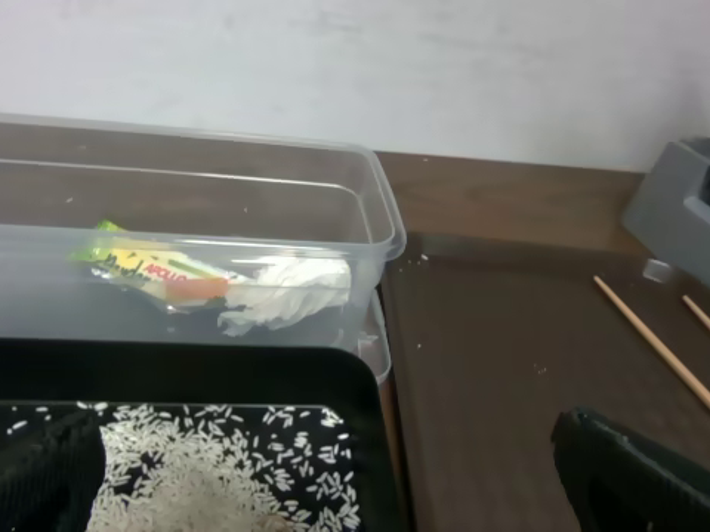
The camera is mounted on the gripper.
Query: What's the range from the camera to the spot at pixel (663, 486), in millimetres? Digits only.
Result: 67
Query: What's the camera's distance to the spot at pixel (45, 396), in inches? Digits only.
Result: 10.0
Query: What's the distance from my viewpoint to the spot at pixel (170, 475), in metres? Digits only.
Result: 0.235
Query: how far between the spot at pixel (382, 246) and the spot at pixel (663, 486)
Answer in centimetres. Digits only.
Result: 19.8
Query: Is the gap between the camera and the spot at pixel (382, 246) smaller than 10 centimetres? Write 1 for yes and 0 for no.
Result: 0
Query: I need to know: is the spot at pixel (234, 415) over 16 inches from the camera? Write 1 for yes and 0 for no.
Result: 0
